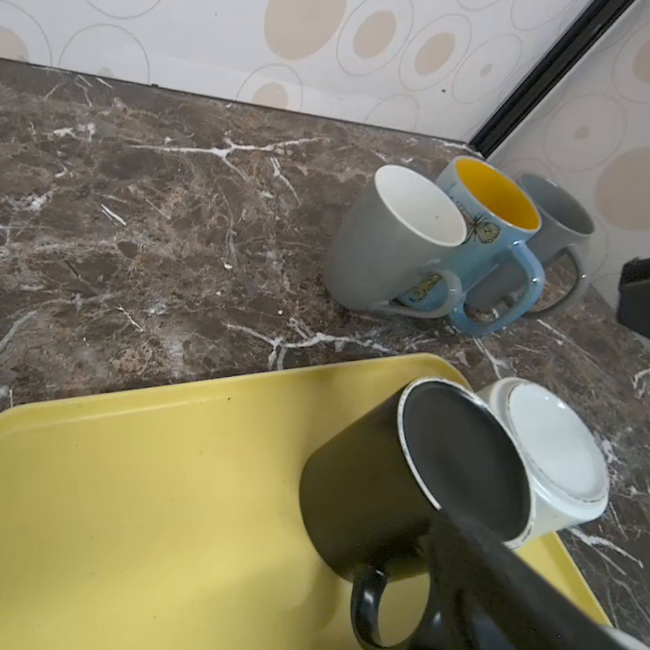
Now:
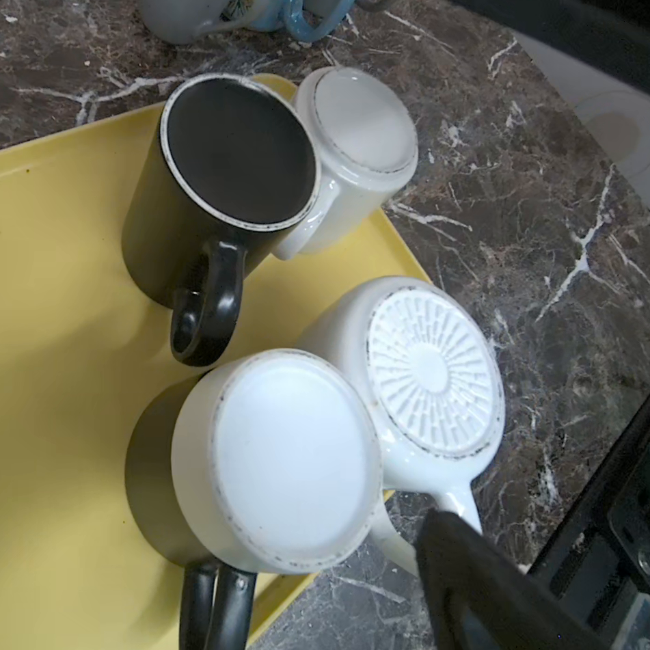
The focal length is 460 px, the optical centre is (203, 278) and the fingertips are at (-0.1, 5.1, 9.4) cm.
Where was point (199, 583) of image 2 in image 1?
out of view
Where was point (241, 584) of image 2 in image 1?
out of view
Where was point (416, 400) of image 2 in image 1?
out of view
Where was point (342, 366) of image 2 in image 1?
out of view
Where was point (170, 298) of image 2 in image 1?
[348, 569]
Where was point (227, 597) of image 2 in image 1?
out of view
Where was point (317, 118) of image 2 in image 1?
[515, 431]
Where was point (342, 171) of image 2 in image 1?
[540, 490]
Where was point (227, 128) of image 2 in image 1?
[451, 433]
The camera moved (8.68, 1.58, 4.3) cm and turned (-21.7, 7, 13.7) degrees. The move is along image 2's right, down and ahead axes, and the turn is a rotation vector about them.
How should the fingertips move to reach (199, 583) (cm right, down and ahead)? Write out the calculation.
Same point in image 1: out of view, so can't triangulate
Depth ≈ 20.8 cm
Right of the camera ≈ -0.2 cm
Down from the camera ≈ 12.9 cm
From the fingertips = (right, down, depth) - fingertips = (-0.2, 12.9, 20.8) - (-0.1, 5.1, 9.4) = (-0.1, 7.8, 11.4) cm
Between the fingers? no
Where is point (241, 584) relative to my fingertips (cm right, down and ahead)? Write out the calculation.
Same point in image 1: out of view, so can't triangulate
Depth ≈ 16.9 cm
Right of the camera ≈ 1.4 cm
Down from the camera ≈ 10.5 cm
From the fingertips = (right, down, depth) - fingertips = (1.4, 10.5, 16.9) - (-0.1, 5.1, 9.4) = (1.5, 5.4, 7.5) cm
Between the fingers? no
